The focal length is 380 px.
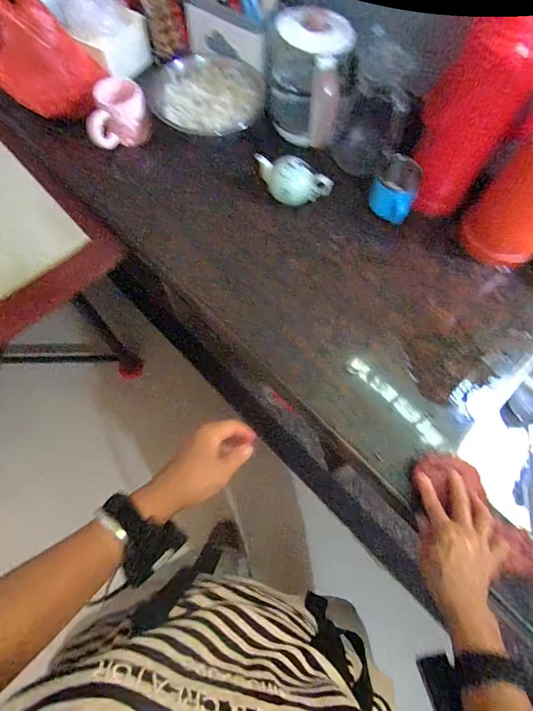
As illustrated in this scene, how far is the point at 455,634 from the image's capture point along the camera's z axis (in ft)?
1.362

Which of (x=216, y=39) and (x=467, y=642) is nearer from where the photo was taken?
(x=467, y=642)

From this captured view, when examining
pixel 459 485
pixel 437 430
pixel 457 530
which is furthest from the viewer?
pixel 437 430

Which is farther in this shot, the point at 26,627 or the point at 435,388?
the point at 435,388

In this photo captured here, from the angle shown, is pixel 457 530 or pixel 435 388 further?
pixel 435 388

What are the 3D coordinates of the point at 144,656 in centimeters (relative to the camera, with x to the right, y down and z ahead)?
(-7.0, 17.4, 22.1)

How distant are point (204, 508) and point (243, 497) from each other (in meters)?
0.133

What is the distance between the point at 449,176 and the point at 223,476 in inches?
25.80

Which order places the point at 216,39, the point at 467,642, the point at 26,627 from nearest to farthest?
1. the point at 26,627
2. the point at 467,642
3. the point at 216,39

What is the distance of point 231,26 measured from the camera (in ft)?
2.602

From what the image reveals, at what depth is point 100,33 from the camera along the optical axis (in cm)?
78.1

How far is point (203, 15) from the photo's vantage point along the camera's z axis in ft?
2.606

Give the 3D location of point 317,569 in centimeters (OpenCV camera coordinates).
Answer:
(19.2, 81.0, 144.2)

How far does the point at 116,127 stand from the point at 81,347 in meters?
0.822

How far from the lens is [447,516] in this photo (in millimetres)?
498

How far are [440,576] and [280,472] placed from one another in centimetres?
90.0

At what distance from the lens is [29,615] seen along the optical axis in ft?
0.987

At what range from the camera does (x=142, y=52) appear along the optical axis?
86.2cm

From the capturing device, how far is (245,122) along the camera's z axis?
758mm

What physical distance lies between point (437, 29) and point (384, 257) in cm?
35.7

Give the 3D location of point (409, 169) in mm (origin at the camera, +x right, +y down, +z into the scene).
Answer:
(253, -330, 675)

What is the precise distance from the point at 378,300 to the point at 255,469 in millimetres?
847

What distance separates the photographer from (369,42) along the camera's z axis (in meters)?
0.636
